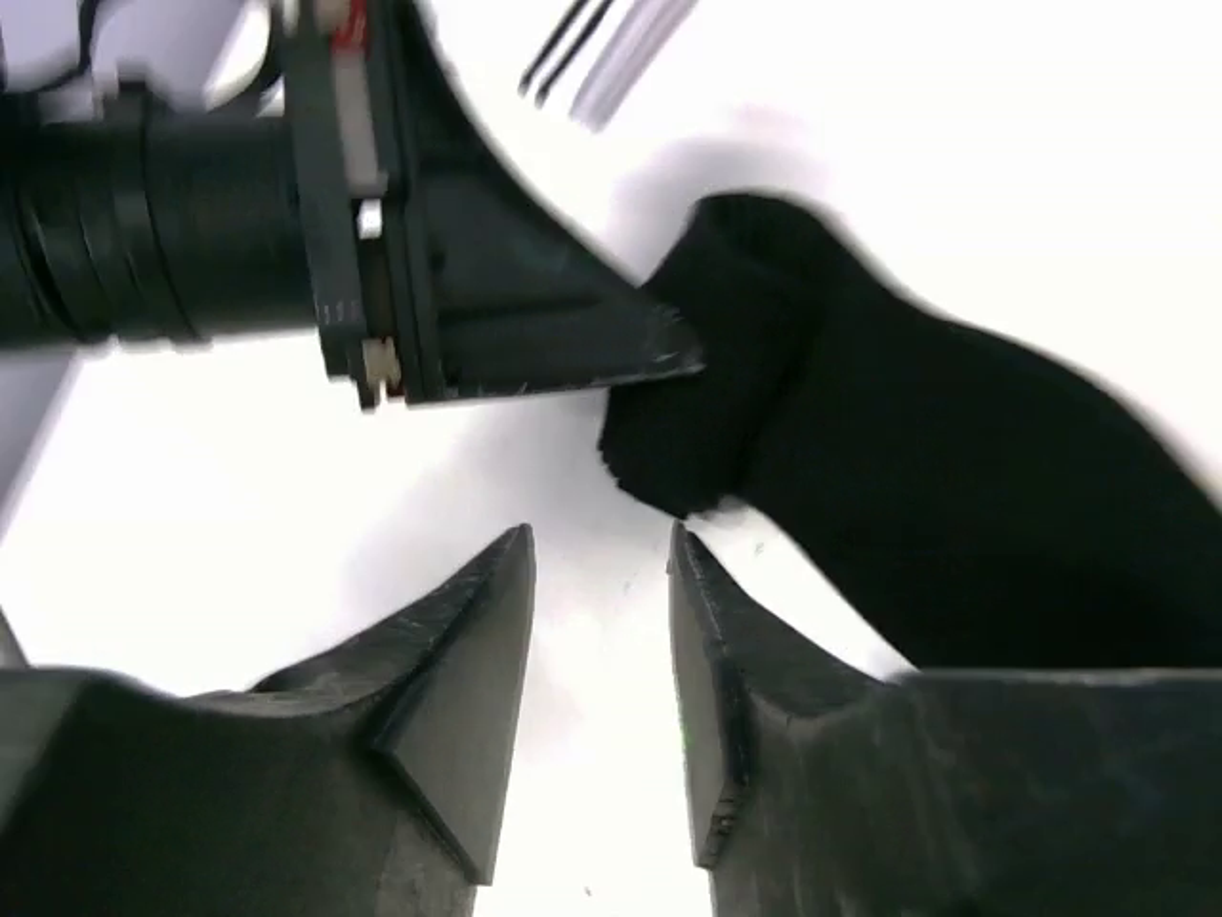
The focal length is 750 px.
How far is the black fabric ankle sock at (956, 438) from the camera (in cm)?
19.6
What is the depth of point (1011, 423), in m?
0.19
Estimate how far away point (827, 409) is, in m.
0.22
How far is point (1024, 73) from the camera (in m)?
0.21
